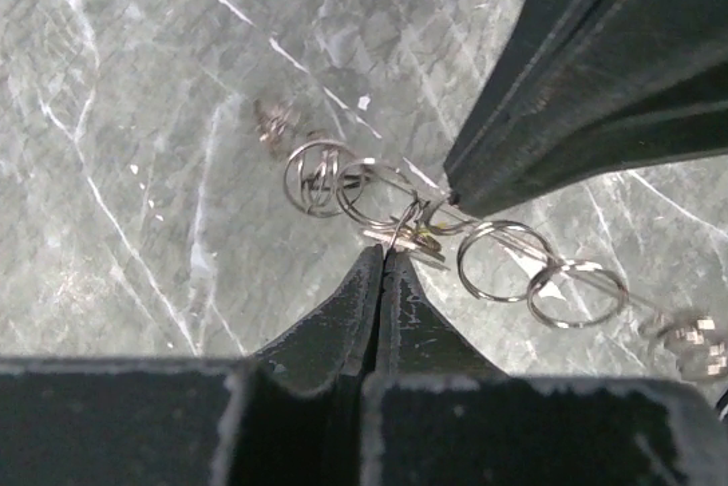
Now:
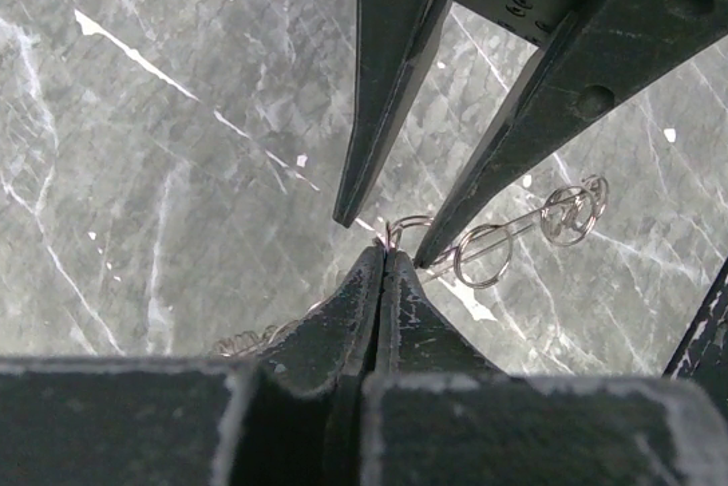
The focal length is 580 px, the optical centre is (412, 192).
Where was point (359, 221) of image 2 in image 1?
[423, 177]
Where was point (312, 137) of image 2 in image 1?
[377, 76]
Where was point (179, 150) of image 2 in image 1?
[230, 81]
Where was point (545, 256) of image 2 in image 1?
[625, 233]
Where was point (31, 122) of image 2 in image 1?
[70, 37]
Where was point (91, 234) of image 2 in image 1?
[133, 168]
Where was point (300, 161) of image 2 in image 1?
[362, 103]
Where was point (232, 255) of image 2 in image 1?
[282, 202]
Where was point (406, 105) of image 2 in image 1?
moved
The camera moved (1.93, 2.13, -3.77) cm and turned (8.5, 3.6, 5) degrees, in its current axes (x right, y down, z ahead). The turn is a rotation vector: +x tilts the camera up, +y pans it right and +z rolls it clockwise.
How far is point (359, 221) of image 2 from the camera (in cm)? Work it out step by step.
Match in image 1: (423, 177)
Lens distortion: small
Corrected for the turn = (423, 177) rotated by (-8.5, -3.6, -5) degrees = (389, 264)
Shift in y = 264 − 221 = 43 px
Pixels from centre = 264 − 192 = 72 px
Depth = (focal length × move down − pixels from centre × move ahead) ÷ shift = (580 × 2.13 − 72 × (-3.77)) ÷ 43 = (1235.4 − (-271.44)) ÷ 43 = 1506.84 ÷ 43 = 35.0 cm
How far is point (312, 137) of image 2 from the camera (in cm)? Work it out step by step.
Match in image 1: (377, 76)
Lens distortion: small
Corrected for the turn = (377, 76) rotated by (-8.5, -3.6, -5) degrees = (335, 168)
Shift in y = 168 − 137 = 31 px
Pixels from centre = 168 − 192 = -24 px
Depth = (focal length × move down − pixels from centre × move ahead) ÷ shift = (580 × 2.13 − (-24) × (-3.77)) ÷ 31 = (1235.4 − 90.48) ÷ 31 = 1144.92 ÷ 31 = 36.9 cm
